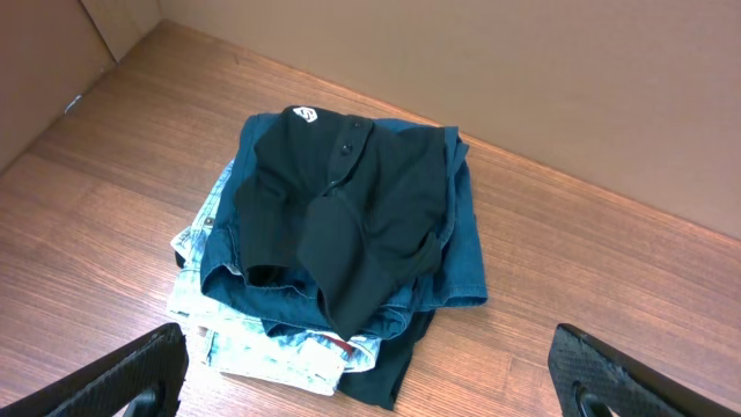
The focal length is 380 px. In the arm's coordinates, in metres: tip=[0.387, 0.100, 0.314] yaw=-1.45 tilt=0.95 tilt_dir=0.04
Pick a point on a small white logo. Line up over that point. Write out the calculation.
Small white logo: pixel (305, 111)
Spot straight below the gripper: (332, 388)
Gap right in the image ≈ -0.045 m
Gap up in the image ≈ 0.249 m
Image right, in the arm's axes = (cos(yaw), sin(yaw)) = (cos(-1.45), sin(-1.45)) = (0.121, -0.993)
Image up, in the arm's axes = (-sin(yaw), cos(yaw)) = (0.993, 0.121)
Move = gap right × image right + gap up × image up = -0.045 × (0.121, -0.993) + 0.249 × (0.993, 0.121) = (0.242, 0.075) m
Target = tip + move = (0.387, 0.100) + (0.242, 0.075) = (0.629, 0.175) m
Distance to move = √(0.242² + 0.075²) = 0.253 m
Lined up before the move (within 0.02 m)? 0.253 ≥ 0.02, so no
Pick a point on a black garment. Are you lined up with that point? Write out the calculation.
Black garment: pixel (340, 197)
Spot straight below the gripper: (332, 388)
Gap right in the image ≈ -0.004 m
Gap up in the image ≈ 0.140 m
Image right, in the arm's axes = (cos(yaw), sin(yaw)) = (cos(-1.45), sin(-1.45)) = (0.121, -0.993)
Image up, in the arm's axes = (-sin(yaw), cos(yaw)) = (0.993, 0.121)
Move = gap right × image right + gap up × image up = -0.004 × (0.121, -0.993) + 0.140 × (0.993, 0.121) = (0.139, 0.021) m
Target = tip + move = (0.387, 0.100) + (0.139, 0.021) = (0.526, 0.121) m
Distance to move = √(0.139² + 0.021²) = 0.141 m
Lined up (within 0.02 m)? 0.141 ≥ 0.02, so no
